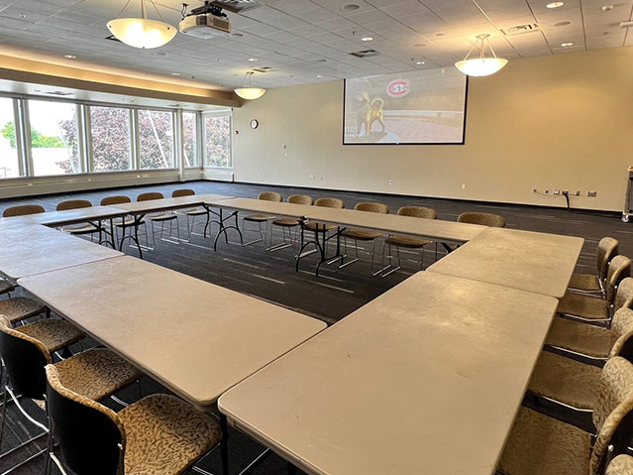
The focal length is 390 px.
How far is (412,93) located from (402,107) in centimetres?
42

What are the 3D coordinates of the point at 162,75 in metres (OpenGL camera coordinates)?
(-4.18, 4.38, -9.67)

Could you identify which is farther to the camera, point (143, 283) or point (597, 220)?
point (597, 220)

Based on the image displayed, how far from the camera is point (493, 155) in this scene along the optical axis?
31.1ft

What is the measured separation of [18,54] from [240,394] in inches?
363

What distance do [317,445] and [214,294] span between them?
3.91ft

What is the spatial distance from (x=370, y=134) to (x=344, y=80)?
1739 millimetres

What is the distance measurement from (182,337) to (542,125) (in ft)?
31.1

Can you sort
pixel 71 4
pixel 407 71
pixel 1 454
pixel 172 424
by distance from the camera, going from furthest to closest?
pixel 407 71 > pixel 71 4 > pixel 1 454 > pixel 172 424

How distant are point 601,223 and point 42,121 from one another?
13262 mm

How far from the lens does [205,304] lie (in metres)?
1.98

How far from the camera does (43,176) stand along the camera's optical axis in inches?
387

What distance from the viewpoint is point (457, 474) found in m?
1.05

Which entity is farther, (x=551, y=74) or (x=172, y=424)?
(x=551, y=74)

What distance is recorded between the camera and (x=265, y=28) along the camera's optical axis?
5703mm

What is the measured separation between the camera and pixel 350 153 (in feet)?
37.2

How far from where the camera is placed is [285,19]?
210 inches

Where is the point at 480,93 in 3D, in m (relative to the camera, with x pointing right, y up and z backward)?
(3.76, 3.42, -9.27)

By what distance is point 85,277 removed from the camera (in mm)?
2279

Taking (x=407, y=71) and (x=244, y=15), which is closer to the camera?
(x=244, y=15)

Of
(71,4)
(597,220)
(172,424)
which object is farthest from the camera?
(597,220)

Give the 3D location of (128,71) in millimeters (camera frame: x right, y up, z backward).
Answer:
(-4873, 4269, -9106)

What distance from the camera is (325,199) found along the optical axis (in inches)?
220
